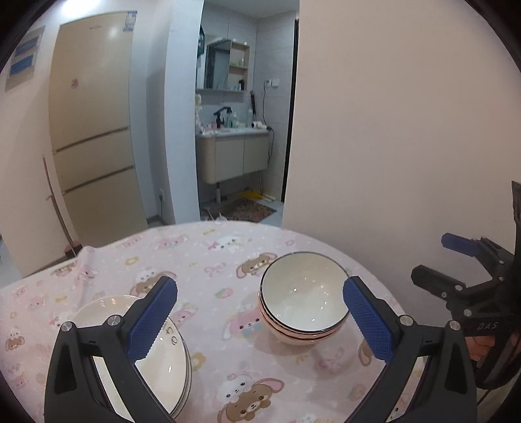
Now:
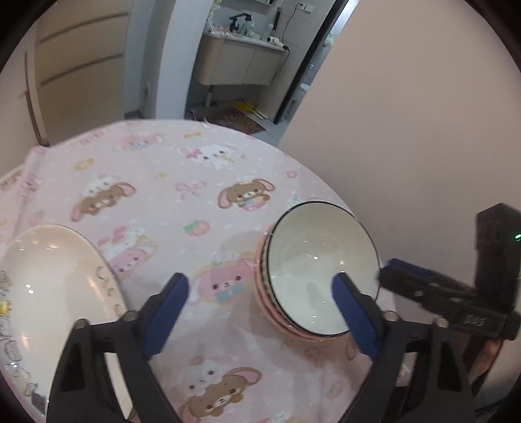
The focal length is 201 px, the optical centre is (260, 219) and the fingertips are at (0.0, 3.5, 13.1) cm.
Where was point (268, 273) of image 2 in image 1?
[265, 303]
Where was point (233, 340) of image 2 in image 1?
[258, 361]
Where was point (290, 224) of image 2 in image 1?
[275, 272]
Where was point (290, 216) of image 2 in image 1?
[273, 267]
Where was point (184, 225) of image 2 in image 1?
[215, 293]
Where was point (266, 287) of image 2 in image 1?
[269, 315]
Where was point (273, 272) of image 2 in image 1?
[271, 304]
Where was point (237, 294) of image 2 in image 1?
[258, 330]
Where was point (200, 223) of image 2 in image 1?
[225, 290]
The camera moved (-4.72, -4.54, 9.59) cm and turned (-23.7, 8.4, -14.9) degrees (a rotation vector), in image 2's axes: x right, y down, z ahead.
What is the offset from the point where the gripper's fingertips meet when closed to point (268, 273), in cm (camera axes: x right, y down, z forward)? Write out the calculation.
Match in image 1: (265, 303)
Lens distortion: too large to triangulate
Estimated depth ≈ 13.4 cm
Right of the camera = (x − centre x) × depth / focal length = (268 − 260) × 13.4 / 201 = 0.5 cm
Down from the camera = (y − centre y) × depth / focal length = (273 − 219) × 13.4 / 201 = 3.6 cm
From the fingertips = (right, down, depth) − fingertips = (0.5, 3.6, 13.4) − (0.0, 3.5, 13.1) = (0.5, 0.1, 0.3) cm
Is that point where the fingertips would close? yes
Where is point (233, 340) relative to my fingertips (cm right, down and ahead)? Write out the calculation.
Match in image 1: (258, 361)
Lens distortion: too large to triangulate
Estimated depth ≈ 17.1 cm
Right of the camera ≈ -2.7 cm
Down from the camera ≈ 12.0 cm
From the fingertips = (right, down, depth) − fingertips = (-2.7, 12.0, 17.1) − (0.0, 3.5, 13.1) = (-2.7, 8.5, 4.0) cm
Is that point where the fingertips would close? no
